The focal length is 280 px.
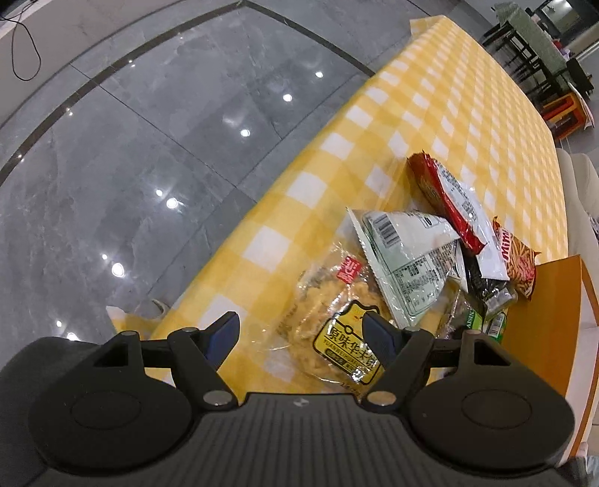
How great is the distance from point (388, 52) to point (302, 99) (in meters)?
0.679

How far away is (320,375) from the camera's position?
17.6cm

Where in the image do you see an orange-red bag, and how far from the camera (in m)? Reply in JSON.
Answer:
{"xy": [519, 266], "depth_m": 0.262}

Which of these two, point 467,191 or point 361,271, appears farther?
point 467,191

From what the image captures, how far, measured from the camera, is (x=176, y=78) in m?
0.659

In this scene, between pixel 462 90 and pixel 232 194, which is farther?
pixel 232 194

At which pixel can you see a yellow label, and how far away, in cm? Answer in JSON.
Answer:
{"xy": [337, 322], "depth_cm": 18.4}

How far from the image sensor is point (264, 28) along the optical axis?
82.1cm

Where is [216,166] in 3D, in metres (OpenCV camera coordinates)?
(-0.203, -0.204, 0.638)

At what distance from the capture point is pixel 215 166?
637 millimetres

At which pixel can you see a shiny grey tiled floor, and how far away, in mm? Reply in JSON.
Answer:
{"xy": [131, 150], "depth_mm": 576}

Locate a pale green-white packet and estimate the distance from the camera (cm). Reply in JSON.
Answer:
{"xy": [408, 259], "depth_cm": 19.5}

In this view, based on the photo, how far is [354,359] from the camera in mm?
180

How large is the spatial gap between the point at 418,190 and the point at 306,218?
137 mm

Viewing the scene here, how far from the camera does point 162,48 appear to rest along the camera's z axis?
26.38 inches

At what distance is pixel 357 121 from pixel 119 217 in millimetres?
546

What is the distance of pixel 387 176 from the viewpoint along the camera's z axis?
26.4 cm

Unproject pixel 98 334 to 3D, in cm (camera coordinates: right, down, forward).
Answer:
(-43.9, 18.2, 47.1)

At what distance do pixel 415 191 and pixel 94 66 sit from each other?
1026mm

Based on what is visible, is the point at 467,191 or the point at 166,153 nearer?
the point at 467,191

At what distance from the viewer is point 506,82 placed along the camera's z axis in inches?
21.86
